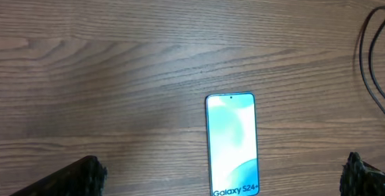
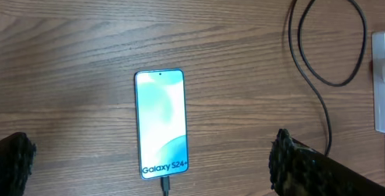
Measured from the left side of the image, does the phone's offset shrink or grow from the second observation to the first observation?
grow
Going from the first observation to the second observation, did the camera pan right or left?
right
